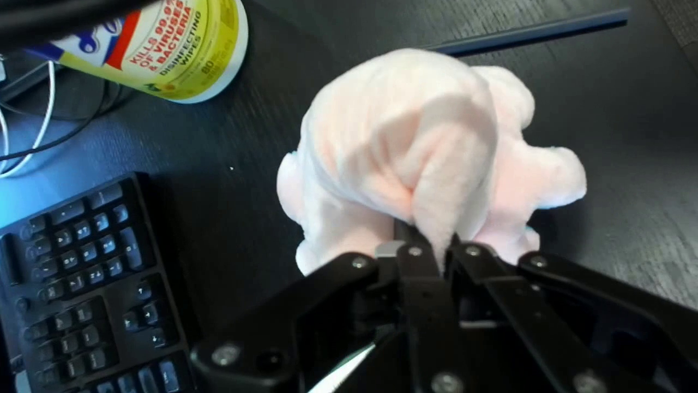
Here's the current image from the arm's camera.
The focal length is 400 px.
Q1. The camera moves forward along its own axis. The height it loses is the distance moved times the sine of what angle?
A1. About 73 degrees.

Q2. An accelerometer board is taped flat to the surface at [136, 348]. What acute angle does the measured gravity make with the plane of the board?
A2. About 85 degrees.

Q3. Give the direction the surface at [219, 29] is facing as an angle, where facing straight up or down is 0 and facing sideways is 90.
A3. About 87 degrees.

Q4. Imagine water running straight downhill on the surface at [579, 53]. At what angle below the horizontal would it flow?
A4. About 0 degrees.

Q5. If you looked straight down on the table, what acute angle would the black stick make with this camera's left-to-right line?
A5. About 5 degrees.

